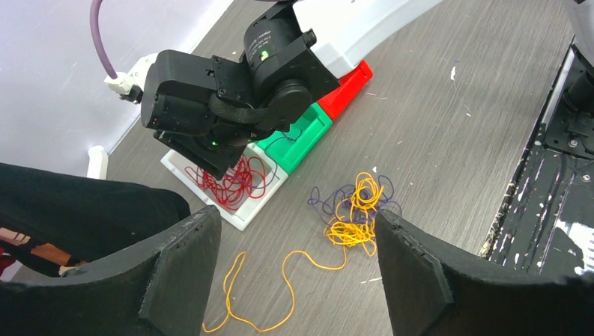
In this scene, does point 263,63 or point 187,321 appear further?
point 263,63

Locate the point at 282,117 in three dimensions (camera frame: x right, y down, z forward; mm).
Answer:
(-12, -44, 279)

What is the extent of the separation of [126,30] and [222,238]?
0.457 m

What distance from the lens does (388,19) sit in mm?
238

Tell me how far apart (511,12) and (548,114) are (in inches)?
9.04

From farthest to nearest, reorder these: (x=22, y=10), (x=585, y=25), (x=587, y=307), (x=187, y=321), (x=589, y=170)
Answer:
(x=22, y=10), (x=589, y=170), (x=585, y=25), (x=187, y=321), (x=587, y=307)

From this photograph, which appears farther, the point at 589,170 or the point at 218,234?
the point at 589,170

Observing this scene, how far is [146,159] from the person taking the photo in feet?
2.179

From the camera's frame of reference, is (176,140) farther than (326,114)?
No

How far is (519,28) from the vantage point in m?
0.587

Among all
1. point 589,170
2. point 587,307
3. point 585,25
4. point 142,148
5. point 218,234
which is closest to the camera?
point 587,307

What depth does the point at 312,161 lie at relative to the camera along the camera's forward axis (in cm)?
57.5

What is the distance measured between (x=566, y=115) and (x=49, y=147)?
0.897 meters

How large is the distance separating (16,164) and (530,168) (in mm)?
861

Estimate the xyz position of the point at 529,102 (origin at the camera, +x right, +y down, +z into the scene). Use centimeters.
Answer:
(38.5, -10.8, 52.6)

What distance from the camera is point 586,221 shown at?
435mm

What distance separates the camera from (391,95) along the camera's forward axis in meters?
0.593

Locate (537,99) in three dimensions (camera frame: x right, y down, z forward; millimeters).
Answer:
(397, -114, 525)

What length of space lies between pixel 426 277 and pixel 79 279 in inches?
3.24

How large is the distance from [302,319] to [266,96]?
1.153 ft

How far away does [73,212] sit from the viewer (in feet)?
0.882

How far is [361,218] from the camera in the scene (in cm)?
51.2

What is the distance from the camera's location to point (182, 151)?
0.382m
